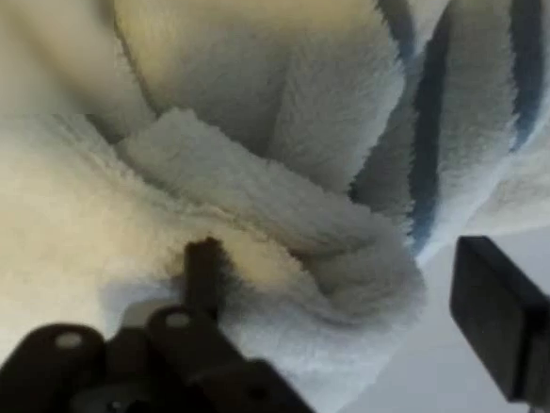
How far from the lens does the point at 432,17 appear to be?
17.1 centimetres

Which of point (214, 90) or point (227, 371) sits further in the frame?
point (214, 90)

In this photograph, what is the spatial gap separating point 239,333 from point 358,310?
0.028 meters

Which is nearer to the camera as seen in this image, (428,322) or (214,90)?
(214,90)

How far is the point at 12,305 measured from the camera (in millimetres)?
166

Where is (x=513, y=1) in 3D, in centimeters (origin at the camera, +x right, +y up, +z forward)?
(5.9, 5.1, 17.7)

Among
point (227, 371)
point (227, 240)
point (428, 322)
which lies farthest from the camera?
point (428, 322)

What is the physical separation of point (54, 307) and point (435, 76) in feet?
0.369

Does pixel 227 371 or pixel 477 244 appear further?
pixel 477 244

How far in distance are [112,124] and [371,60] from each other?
2.62 inches

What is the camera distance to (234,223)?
15.5 cm

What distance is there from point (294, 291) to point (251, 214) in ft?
0.066

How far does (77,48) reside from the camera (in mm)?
173

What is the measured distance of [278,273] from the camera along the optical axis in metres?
0.150

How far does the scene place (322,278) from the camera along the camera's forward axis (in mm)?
158

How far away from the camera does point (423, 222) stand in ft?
0.631

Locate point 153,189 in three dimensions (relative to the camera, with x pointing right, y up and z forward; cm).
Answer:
(-2.8, 0.4, 15.8)

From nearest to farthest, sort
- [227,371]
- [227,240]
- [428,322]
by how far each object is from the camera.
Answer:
[227,371]
[227,240]
[428,322]

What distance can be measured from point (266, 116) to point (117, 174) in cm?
4.3

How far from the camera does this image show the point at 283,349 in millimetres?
149

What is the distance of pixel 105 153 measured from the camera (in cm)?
16.2

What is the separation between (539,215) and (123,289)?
124mm

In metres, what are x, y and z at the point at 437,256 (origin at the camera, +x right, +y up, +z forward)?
(0.056, -0.017, 0.247)
